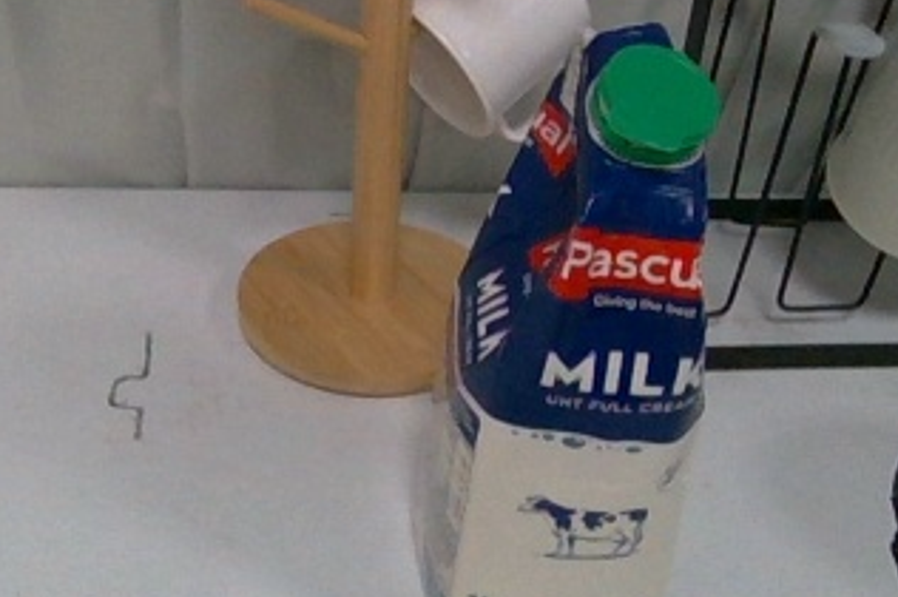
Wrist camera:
I'm curious how wide the green cap is. Answer in a sentence.
Answer:
For the green cap, the width is 1.3 in.
Which one is more in the foreground, the green cap or the wooden mug tree? Answer in a sentence.
Answer:
The nearer to the camera, of the green cap and the wooden mug tree, is the green cap.
please estimate depth for the cup at pixel column 498, row 12
Answer in a sentence.
Answer:
From the lens, the cup at pixel column 498, row 12 is about 18.5 in away.
